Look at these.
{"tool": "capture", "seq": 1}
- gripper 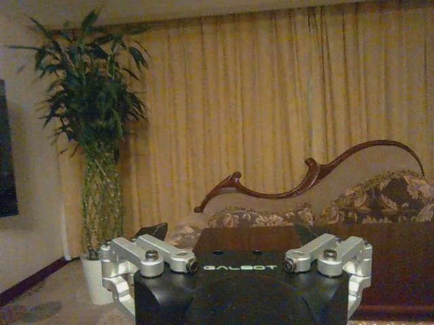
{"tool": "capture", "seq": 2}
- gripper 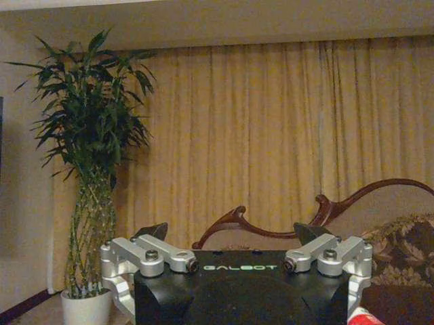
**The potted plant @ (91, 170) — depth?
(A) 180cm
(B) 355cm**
(A) 180cm

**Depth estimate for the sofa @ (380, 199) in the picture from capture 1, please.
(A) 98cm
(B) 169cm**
(B) 169cm

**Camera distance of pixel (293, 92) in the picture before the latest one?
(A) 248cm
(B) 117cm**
(A) 248cm

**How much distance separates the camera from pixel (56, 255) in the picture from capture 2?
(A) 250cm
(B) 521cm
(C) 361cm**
(A) 250cm

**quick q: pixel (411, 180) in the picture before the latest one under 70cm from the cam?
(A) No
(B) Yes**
(A) No

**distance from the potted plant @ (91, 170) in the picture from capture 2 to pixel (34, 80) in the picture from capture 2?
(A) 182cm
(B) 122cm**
(B) 122cm

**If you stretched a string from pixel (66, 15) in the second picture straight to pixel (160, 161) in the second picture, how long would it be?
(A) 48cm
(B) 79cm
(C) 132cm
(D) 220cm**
(C) 132cm

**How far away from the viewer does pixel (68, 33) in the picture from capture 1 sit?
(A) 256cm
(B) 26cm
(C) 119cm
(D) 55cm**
(A) 256cm

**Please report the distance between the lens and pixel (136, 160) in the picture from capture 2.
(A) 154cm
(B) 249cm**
(B) 249cm

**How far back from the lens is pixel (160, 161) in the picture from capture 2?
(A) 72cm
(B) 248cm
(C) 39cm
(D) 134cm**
(B) 248cm

